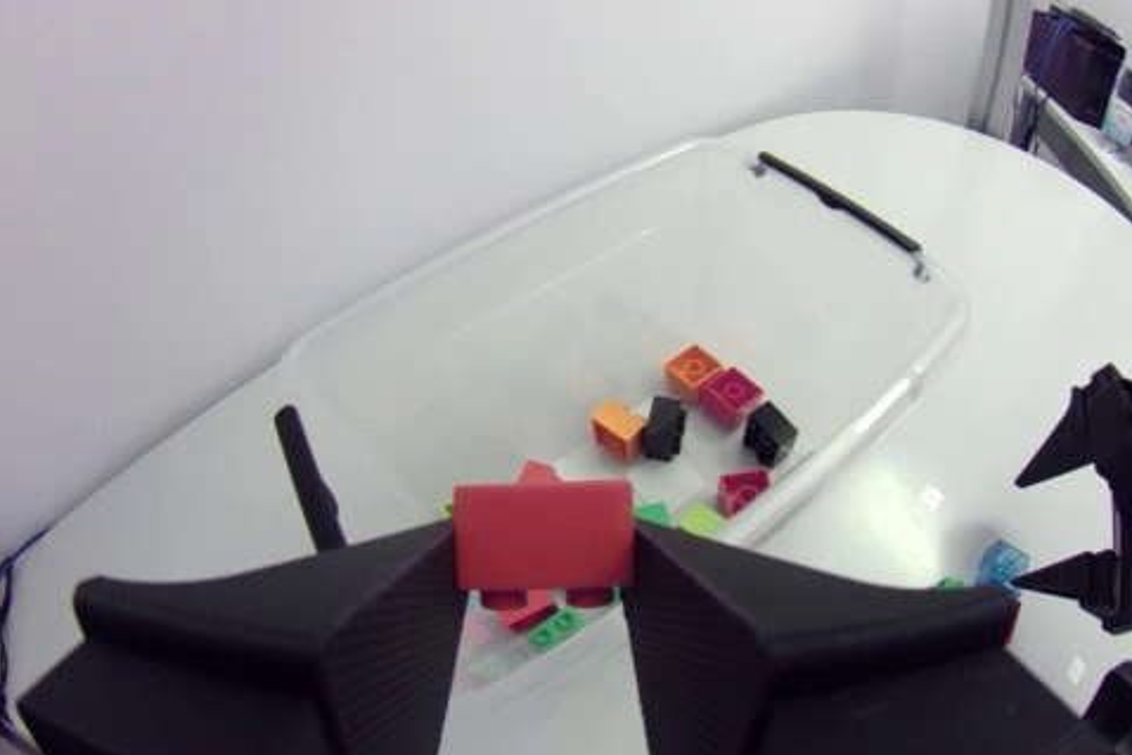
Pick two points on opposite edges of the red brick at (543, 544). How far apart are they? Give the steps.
Actual span ~ 2.1 cm
Edge pixels: (542, 478), (544, 590)
Span in pixels = sqrt((544 - 542)**2 + (590 - 478)**2) = 112 px
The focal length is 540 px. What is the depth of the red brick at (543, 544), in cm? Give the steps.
Depth = focal length * actual span / span in pixels = 540 * 2.1 / 112 = 10.1 cm
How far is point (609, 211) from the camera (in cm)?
27.9
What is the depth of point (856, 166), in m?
0.544
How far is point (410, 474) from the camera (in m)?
0.308
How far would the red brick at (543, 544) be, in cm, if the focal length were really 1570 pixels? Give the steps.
Depth = focal length * actual span / span in pixels = 1570 * 2.1 / 112 = 29.4 cm
